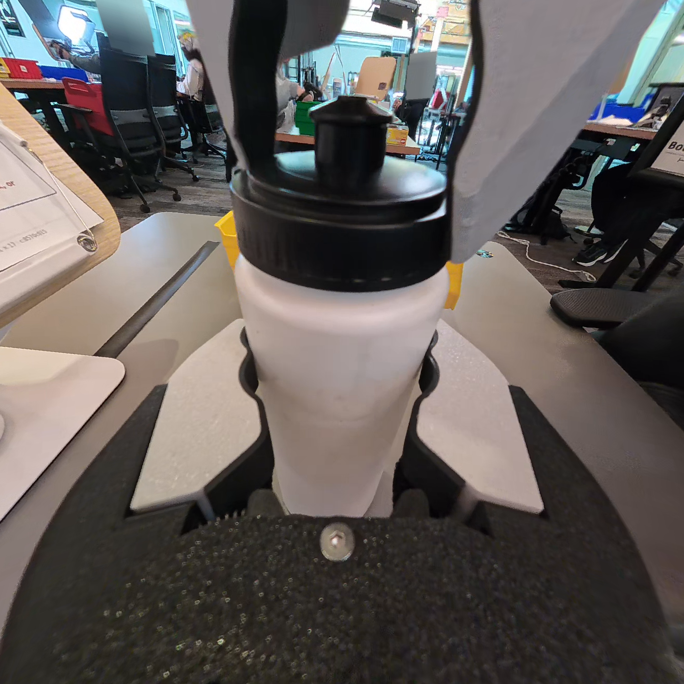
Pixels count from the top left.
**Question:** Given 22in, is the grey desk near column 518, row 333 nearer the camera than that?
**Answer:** Yes.

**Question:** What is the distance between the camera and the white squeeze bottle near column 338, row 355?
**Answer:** Approx. 3.2in.

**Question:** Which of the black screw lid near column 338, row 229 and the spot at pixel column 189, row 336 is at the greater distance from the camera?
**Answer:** The spot at pixel column 189, row 336.

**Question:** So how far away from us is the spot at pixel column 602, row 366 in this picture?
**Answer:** Approx. 13.7in.

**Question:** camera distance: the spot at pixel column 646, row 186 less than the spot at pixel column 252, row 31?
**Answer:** No.

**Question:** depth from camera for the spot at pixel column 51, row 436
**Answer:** Approx. 8.9in.

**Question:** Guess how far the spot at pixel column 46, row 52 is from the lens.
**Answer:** Approx. 134.9in.

